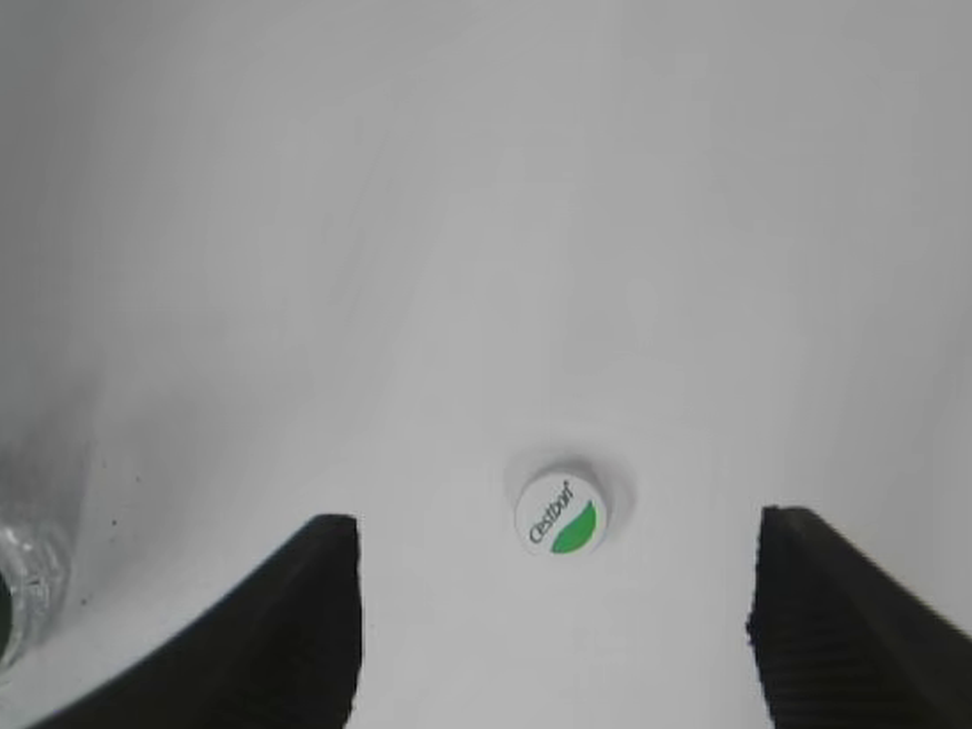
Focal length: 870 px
| the cap at (561, 511) sideways distance from gripper (inches) | right: 0.1 |
| the cap at (561, 511) forward distance from tips along the gripper's pointing direction (inches) | 6.3 |
